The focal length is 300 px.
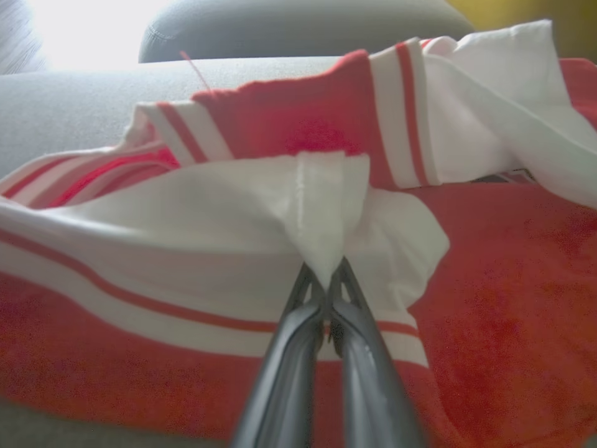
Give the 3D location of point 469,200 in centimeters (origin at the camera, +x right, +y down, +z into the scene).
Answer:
(7.8, -1.1, 13.2)

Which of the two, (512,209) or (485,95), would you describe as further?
(512,209)

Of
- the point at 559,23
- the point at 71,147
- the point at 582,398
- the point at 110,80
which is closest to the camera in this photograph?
the point at 582,398

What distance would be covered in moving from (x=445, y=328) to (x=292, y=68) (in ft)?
0.79

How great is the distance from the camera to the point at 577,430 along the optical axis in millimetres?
85

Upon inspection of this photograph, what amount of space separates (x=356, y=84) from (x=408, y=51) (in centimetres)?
2.0

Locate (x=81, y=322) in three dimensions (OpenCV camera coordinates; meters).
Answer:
(-0.078, 0.036, 0.113)

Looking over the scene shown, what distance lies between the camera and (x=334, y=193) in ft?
0.34

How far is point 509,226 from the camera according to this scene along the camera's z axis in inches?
5.16

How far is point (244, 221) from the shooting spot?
108 mm

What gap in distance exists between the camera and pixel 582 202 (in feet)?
0.39

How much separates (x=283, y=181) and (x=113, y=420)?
0.10 meters

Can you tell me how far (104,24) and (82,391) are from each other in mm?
1734

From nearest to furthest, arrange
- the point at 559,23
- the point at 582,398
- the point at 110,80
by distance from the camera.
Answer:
1. the point at 582,398
2. the point at 110,80
3. the point at 559,23

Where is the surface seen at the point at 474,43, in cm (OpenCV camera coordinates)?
(9.2, -9.5, 15.2)

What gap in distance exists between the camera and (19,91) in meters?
0.24

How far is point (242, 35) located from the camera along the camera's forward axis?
0.43 m

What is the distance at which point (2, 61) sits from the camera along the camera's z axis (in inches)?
44.05

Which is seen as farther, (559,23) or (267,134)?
(559,23)

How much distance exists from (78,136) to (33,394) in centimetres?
14.8

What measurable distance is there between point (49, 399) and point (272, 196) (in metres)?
0.10

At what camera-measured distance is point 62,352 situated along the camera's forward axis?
110mm
